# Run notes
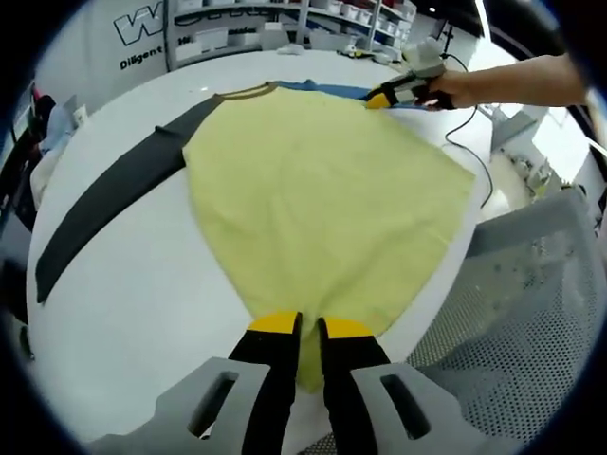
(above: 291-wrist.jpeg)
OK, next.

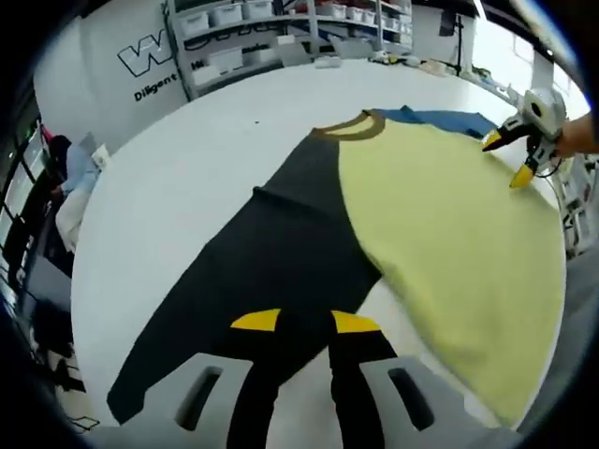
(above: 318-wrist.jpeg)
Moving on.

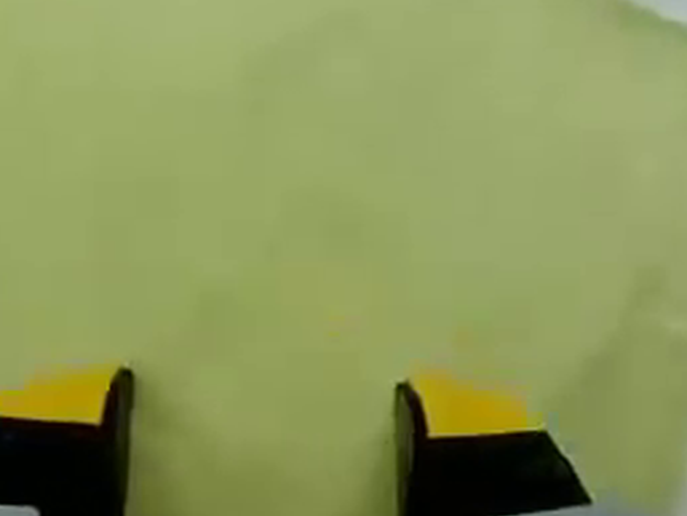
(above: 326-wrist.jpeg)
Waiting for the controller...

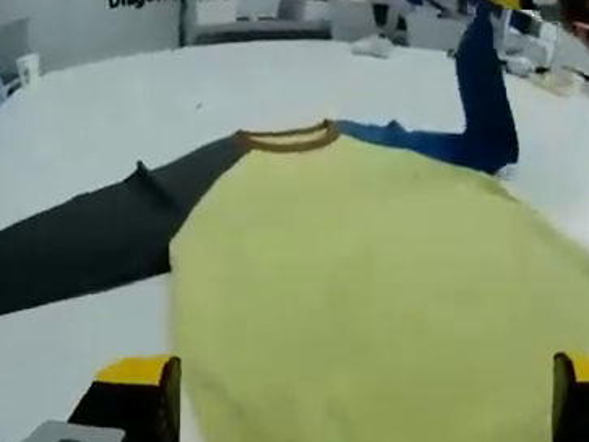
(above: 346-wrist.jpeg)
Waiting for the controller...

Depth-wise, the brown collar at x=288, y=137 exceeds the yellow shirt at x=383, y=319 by 20.1 centimetres.
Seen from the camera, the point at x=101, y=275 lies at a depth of 22.3 centimetres.
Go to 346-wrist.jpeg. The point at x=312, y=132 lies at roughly 42.5 centimetres from the camera.
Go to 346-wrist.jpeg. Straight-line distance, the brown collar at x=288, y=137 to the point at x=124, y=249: 24.1 centimetres.
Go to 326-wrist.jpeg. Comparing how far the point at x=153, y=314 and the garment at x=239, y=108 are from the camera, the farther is the garment at x=239, y=108.
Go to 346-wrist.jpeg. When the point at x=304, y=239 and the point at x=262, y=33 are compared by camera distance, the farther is the point at x=262, y=33.
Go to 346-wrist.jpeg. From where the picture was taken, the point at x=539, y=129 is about 55.9 centimetres away.
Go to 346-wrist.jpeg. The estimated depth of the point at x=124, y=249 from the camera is 24.5 centimetres.
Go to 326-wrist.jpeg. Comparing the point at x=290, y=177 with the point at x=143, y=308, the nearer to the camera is the point at x=143, y=308.
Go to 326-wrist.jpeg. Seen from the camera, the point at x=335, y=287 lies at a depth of 15.0 centimetres.
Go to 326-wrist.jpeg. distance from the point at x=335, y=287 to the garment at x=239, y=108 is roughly 6.7 centimetres
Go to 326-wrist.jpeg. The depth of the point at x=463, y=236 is 16.8 centimetres.
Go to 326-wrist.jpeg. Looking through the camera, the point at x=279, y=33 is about 19.5 centimetres away.
